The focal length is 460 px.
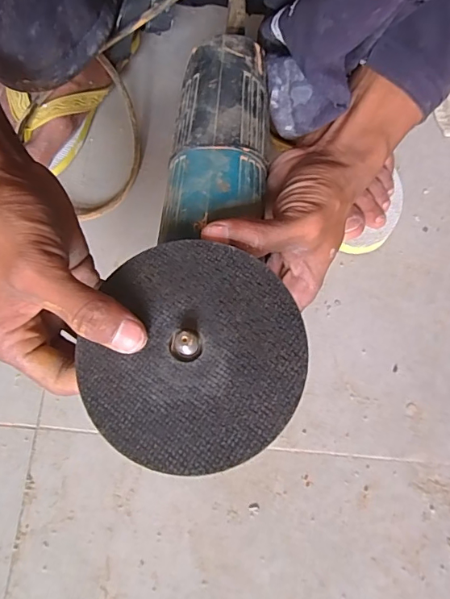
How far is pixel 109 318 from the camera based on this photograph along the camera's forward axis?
0.655 feet

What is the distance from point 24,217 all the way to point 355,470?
0.302m

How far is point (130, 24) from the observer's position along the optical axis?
343mm

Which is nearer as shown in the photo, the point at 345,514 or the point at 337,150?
the point at 337,150

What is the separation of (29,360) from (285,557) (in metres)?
0.235

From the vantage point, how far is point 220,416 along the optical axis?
7.97 inches

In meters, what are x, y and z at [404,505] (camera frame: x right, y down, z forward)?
(0.124, 0.143, 0.371)

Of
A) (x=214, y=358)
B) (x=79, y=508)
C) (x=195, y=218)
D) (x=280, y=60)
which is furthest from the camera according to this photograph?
(x=79, y=508)

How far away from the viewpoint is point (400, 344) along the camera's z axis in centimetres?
40.7

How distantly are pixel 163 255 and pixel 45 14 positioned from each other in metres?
0.171

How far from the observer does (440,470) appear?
382mm

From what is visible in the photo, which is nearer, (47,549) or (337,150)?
(337,150)

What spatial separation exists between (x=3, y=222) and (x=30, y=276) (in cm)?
2.8

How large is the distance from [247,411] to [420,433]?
0.237 m

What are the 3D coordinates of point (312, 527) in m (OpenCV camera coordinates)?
(0.057, 0.155, 0.354)

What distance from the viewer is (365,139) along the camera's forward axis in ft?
0.897

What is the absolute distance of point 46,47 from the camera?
0.865ft

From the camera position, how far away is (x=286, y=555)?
345 millimetres

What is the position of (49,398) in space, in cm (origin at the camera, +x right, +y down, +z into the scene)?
(-13.3, 7.2, 34.0)

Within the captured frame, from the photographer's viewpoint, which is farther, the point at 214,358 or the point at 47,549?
the point at 47,549

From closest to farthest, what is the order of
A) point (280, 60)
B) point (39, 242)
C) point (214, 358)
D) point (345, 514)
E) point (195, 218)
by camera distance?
point (39, 242), point (214, 358), point (195, 218), point (280, 60), point (345, 514)

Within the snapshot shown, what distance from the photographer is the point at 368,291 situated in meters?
0.423

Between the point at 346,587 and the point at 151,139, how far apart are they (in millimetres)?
387
